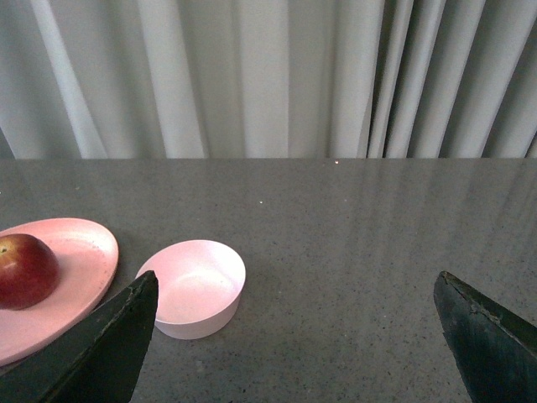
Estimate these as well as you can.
Relative to my fingers, the apple at (x=28, y=264) is on my left.
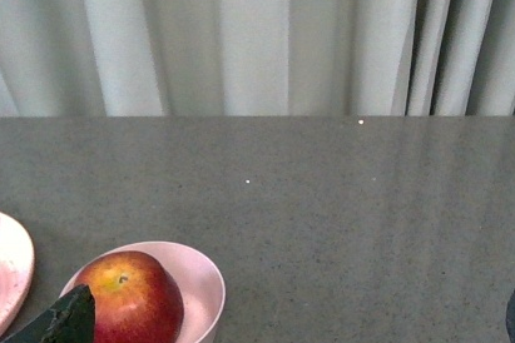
Relative to my fingers, the bowl at (x=199, y=281) is on my left.
